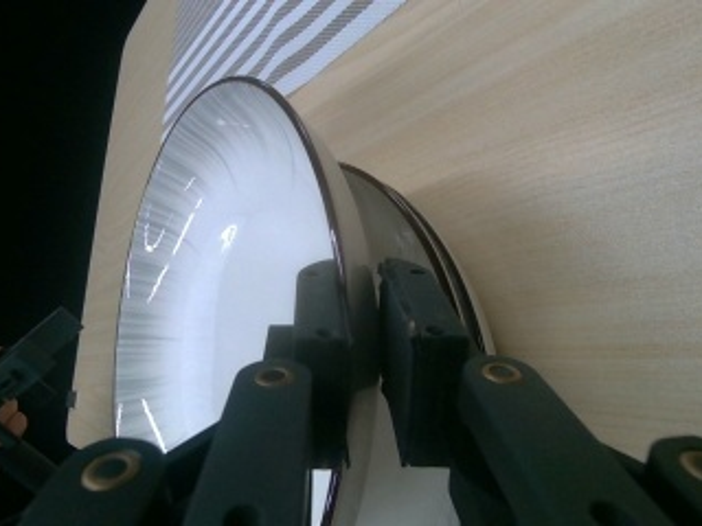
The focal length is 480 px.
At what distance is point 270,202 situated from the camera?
0.601 feet

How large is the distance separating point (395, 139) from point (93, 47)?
152.9cm

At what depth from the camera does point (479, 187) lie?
6.66 inches

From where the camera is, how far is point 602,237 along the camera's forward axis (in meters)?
0.136

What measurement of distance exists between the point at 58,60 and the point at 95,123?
19.6 centimetres

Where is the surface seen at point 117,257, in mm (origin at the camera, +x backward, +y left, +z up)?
(-531, 270, 6)

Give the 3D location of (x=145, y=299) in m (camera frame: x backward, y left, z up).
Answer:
(-0.217, 0.096, -0.017)

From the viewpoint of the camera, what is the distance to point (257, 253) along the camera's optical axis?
0.190 meters

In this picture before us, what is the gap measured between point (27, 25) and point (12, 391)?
1.397 meters

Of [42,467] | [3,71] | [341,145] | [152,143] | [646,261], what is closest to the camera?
[646,261]

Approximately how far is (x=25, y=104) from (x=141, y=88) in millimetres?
957

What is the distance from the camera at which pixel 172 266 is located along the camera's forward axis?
215 millimetres

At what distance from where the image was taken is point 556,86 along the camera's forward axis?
15.4cm

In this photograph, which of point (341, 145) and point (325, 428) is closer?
point (325, 428)

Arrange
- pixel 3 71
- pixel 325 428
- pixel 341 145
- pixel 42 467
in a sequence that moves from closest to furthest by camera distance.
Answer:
1. pixel 325 428
2. pixel 341 145
3. pixel 42 467
4. pixel 3 71

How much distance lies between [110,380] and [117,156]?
309 millimetres

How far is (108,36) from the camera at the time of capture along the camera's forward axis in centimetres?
139.8

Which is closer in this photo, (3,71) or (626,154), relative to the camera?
(626,154)

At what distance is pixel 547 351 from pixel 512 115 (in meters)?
0.079

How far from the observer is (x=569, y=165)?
14.6 centimetres

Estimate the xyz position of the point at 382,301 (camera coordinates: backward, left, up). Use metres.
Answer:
(-0.094, -0.006, -0.007)

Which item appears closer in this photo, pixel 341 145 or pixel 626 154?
pixel 626 154

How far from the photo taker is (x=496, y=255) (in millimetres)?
160
